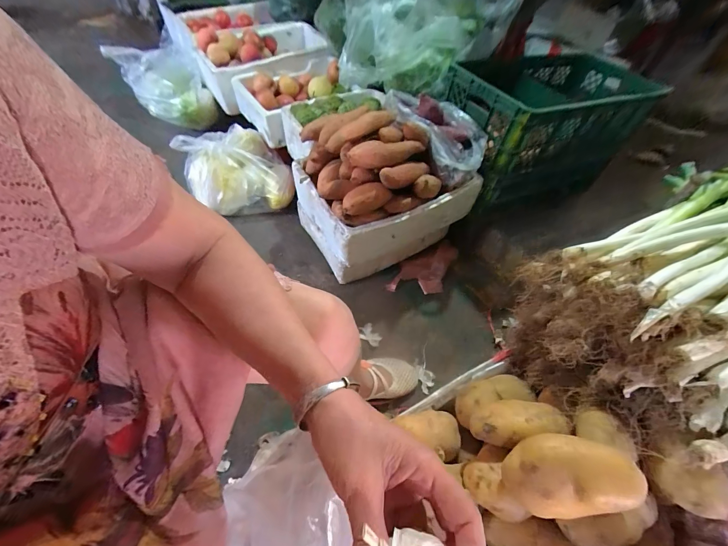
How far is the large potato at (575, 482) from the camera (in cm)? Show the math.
Edges: (501, 476), (645, 476)
True size ≈ 15.4 cm
Size in pixels = 645 - 501 = 144 px
Focal length ≈ 310 px
Depth = focal length * true size / size in pixels = 310 * 15.4 / 144 = 33.2 cm
